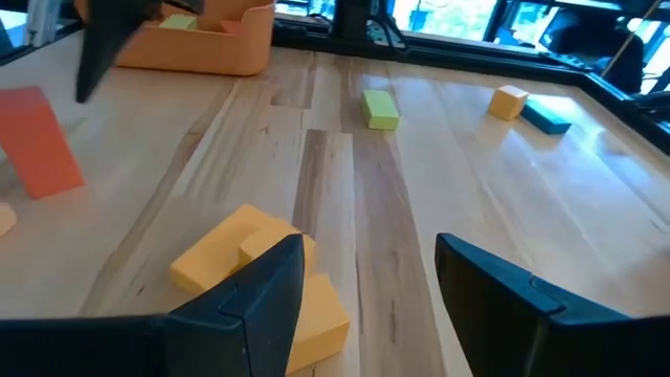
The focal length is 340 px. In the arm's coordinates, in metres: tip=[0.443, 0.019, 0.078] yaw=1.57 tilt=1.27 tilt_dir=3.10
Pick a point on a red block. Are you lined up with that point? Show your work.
Red block: pixel (34, 141)
Going straight down, the gripper lands at: (341, 371)
Offset right in the image ≈ -0.189 m
Offset up in the image ≈ 0.101 m
Image right, in the arm's axes = (cos(yaw), sin(yaw)) = (cos(1.57), sin(1.57)) = (0.001, 1.000)
Image up, in the arm's axes = (-sin(yaw), cos(yaw)) = (-1.000, 0.001)
Move = offset right × image right + offset up × image up = -0.189 × (0.001, 1.000) + 0.101 × (-1.000, 0.001) = (-0.101, -0.189) m
Goal = tip + move = (0.443, 0.019) + (-0.101, -0.189) = (0.342, -0.170) m
Length of the move = √((-0.101)² + (-0.189)²) = 0.214 m
Lined up (within 0.02 m)? 0.214 ≥ 0.02, so no
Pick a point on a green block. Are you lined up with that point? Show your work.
Green block: pixel (382, 116)
Going straight down, the gripper lands at: (341, 371)
Offset right in the image ≈ 0.038 m
Offset up in the image ≈ 0.237 m
Image right, in the arm's axes = (cos(yaw), sin(yaw)) = (cos(1.57), sin(1.57)) = (0.001, 1.000)
Image up, in the arm's axes = (-sin(yaw), cos(yaw)) = (-1.000, 0.001)
Move = offset right × image right + offset up × image up = 0.038 × (0.001, 1.000) + 0.237 × (-1.000, 0.001) = (-0.237, 0.038) m
Goal = tip + move = (0.443, 0.019) + (-0.237, 0.038) = (0.206, 0.057) m
Length of the move = √((-0.237)² + 0.038²) = 0.240 m
Lined up (within 0.02 m)? 0.240 ≥ 0.02, so no
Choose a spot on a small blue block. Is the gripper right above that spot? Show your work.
Small blue block: pixel (545, 119)
Going straight down, the gripper lands at: (341, 371)
Offset right in the image ≈ 0.233 m
Offset up in the image ≈ 0.281 m
Image right, in the arm's axes = (cos(yaw), sin(yaw)) = (cos(1.57), sin(1.57)) = (0.001, 1.000)
Image up, in the arm's axes = (-sin(yaw), cos(yaw)) = (-1.000, 0.001)
Move = offset right × image right + offset up × image up = 0.233 × (0.001, 1.000) + 0.281 × (-1.000, 0.001) = (-0.281, 0.233) m
Goal = tip + move = (0.443, 0.019) + (-0.281, 0.233) = (0.162, 0.252) m
Length of the move = √((-0.281)² + 0.233²) = 0.365 m
Lined up (within 0.02 m)? 0.365 ≥ 0.02, so no
